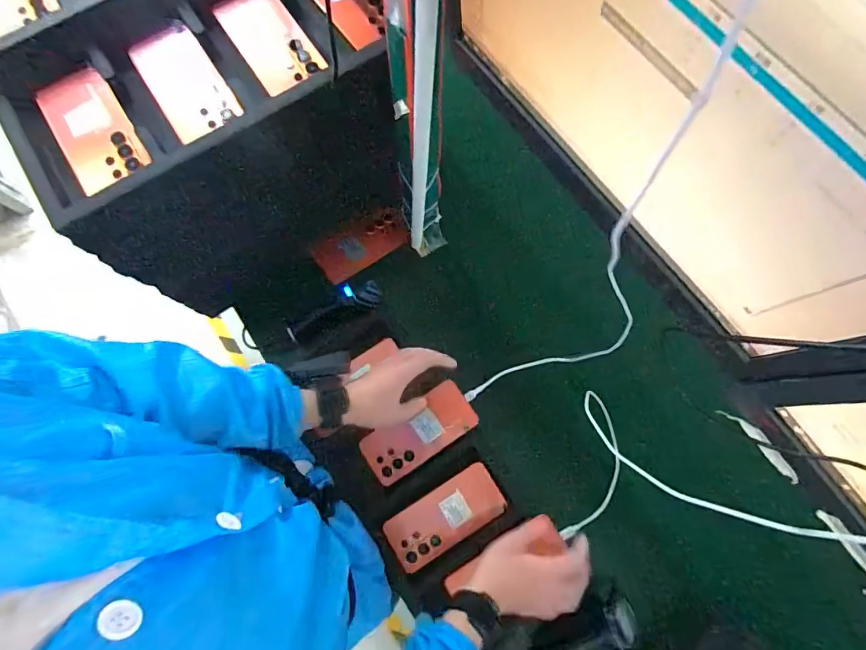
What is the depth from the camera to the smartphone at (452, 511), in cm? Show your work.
Edges: (394, 552), (496, 483)
Physical span across the line of sight ≈ 17.7 cm
Span in the image = √((496 - 394)² + (552 - 483)²) = 123 px
Focal length ≈ 430 px
Depth = focal length · physical span / span in the image = 430 · 17.7 / 123 = 61.9 cm
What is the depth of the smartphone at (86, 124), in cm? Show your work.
Edges: (64, 77), (120, 180)
Physical span across the line of sight ≈ 13.5 cm
Span in the image = √((120 - 64)² + (180 - 77)²) = 117 px
Depth = focal length · physical span / span in the image = 430 · 13.5 / 117 = 49.6 cm
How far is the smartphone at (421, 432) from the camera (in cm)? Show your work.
Edges: (370, 468), (467, 401)
Physical span across the line of sight ≈ 17.7 cm
Span in the image = √((467 - 370)² + (468 - 401)²) = 118 px
Depth = focal length · physical span / span in the image = 430 · 17.7 / 118 = 64.5 cm
